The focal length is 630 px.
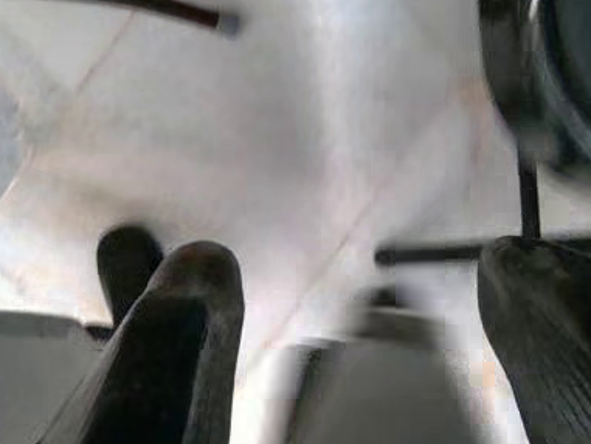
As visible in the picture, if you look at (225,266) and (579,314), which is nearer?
(579,314)

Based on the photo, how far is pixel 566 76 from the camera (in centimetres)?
23.3

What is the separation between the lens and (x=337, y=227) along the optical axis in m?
0.650

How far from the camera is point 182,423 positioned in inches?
2.33

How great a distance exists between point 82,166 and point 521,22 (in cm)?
52.1

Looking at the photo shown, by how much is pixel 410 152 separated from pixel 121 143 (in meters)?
0.302

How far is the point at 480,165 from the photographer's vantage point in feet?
2.113

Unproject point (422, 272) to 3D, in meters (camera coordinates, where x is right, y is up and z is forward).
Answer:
(0.131, -0.052, 0.642)

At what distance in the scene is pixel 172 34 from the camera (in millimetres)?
662

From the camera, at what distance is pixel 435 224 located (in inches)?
25.38

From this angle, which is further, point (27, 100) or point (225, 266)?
point (27, 100)

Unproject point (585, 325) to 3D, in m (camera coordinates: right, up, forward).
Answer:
(0.033, -0.012, 0.070)

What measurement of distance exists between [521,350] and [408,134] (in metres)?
0.580

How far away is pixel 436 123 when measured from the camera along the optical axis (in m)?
0.648

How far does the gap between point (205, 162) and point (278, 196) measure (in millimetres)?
84

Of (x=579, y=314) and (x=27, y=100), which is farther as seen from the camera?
(x=27, y=100)

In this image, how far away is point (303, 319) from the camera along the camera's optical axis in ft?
2.126

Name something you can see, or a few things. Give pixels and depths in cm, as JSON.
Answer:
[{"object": "pale tiled floor", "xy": [312, 70], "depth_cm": 65.6}]
